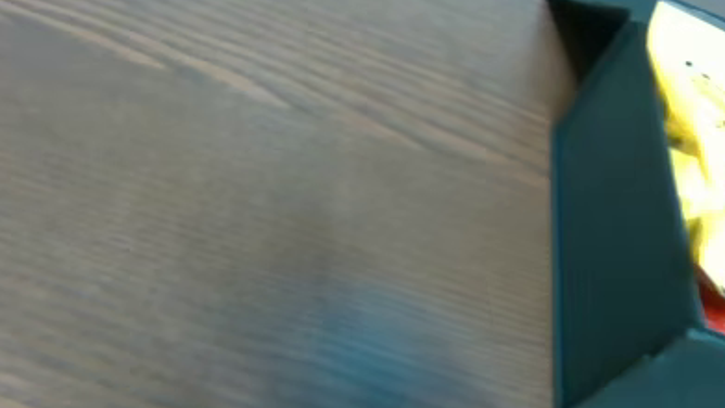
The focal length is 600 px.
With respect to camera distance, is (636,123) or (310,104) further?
(310,104)

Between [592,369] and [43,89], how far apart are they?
258mm

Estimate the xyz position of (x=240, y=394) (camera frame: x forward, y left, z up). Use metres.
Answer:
(0.207, 0.043, -0.067)

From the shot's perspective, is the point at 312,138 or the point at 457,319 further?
the point at 312,138

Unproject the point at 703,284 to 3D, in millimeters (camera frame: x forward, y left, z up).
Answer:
(196, -114, -27)

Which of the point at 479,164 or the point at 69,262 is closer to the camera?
the point at 69,262

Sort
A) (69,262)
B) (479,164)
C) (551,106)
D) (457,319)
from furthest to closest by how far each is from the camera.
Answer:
(551,106) → (479,164) → (457,319) → (69,262)

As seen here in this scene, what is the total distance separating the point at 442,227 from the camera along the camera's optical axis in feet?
0.93

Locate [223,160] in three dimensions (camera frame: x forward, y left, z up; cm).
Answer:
(27.2, 6.2, 1.9)

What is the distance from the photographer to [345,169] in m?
0.29

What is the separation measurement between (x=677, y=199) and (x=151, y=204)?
201 millimetres

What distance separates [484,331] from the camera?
25.2cm

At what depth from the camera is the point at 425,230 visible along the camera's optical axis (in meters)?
0.28

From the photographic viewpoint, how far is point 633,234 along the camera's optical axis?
0.23 meters

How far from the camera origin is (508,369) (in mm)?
243

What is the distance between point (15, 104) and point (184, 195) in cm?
8.3

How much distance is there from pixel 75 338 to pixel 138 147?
92mm

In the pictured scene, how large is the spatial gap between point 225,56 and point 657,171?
0.696 feet

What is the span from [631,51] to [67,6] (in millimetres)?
276

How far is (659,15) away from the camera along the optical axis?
0.884ft

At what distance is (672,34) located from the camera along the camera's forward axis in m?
0.27

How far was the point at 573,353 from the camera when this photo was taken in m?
0.24

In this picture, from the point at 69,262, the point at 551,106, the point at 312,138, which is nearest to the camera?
the point at 69,262
